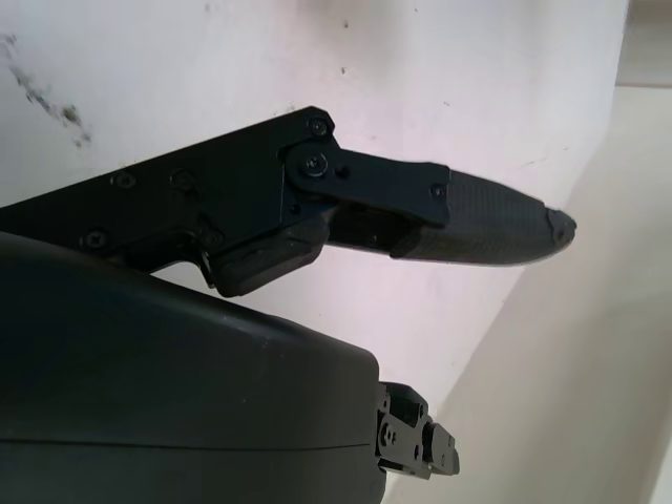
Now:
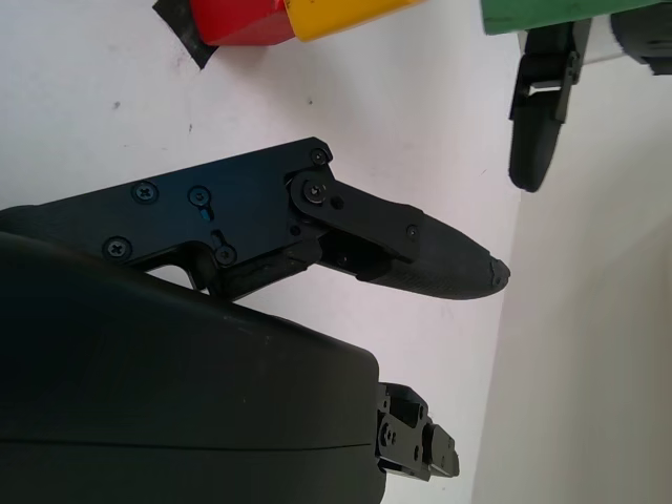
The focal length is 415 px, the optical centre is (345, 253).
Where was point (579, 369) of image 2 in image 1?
[558, 387]
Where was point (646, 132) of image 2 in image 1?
out of view
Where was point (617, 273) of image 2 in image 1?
[636, 311]
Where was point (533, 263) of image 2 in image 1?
[554, 274]
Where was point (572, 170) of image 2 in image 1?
[632, 195]
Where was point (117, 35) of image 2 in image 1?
out of view
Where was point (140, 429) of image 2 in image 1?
on the gripper
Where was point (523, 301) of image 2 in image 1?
[529, 307]
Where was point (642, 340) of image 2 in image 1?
[633, 382]
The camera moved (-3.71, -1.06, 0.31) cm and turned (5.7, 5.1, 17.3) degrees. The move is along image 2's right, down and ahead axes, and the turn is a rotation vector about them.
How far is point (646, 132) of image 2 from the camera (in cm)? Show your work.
Match in image 1: out of view, so can't triangulate
Depth: about 100.1 cm
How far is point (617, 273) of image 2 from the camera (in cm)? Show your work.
Match in image 1: (636, 311)
Lens distortion: small
With the camera's turn undone = (636, 311) rotated by (-5.7, -5.1, -17.3) degrees = (596, 268)
Shift in x = 596 - 617 = -21 px
Pixels from centre = 596 - 345 = 251 px
Depth = (focal length * move right - pixels from centre * move ahead) / shift = (415 * (-3.71) - 251 * 0.31) / (-21) = (-1539.65 - 77.81) / (-21) = -1617.46 / (-21) = 77.0 cm
